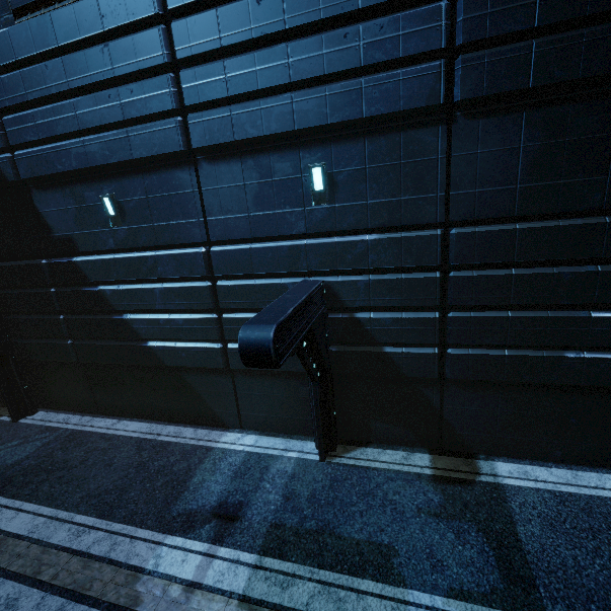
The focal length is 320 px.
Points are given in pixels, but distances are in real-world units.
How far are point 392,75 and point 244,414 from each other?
963 cm

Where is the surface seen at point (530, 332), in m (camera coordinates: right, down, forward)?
(4.96, 0.61, 7.16)

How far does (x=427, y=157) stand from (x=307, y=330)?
4.46 metres

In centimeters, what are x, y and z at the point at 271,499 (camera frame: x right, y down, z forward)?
(-84, 471, 780)

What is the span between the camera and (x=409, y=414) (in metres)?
8.74

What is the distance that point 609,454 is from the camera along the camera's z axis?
25.0 ft

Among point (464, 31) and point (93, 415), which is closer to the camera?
point (464, 31)

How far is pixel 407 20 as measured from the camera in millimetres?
6228

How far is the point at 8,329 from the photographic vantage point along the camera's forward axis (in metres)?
11.9

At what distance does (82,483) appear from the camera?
8859 millimetres

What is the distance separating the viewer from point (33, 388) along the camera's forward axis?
506 inches

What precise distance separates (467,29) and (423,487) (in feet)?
31.4

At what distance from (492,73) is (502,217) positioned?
2695mm

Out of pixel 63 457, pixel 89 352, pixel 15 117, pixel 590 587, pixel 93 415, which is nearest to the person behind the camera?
pixel 590 587

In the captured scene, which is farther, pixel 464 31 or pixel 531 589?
pixel 464 31

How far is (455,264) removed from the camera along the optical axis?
23.7 feet

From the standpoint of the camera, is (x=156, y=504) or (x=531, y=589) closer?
(x=531, y=589)

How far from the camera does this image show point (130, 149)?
8.52m

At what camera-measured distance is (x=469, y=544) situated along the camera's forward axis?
20.8ft

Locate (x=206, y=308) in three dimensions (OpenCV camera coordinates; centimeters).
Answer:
(-285, 9, 928)

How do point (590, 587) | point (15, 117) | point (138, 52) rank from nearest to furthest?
point (590, 587) < point (138, 52) < point (15, 117)

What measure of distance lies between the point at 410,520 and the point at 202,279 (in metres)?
7.89

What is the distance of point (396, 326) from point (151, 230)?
7.28 m
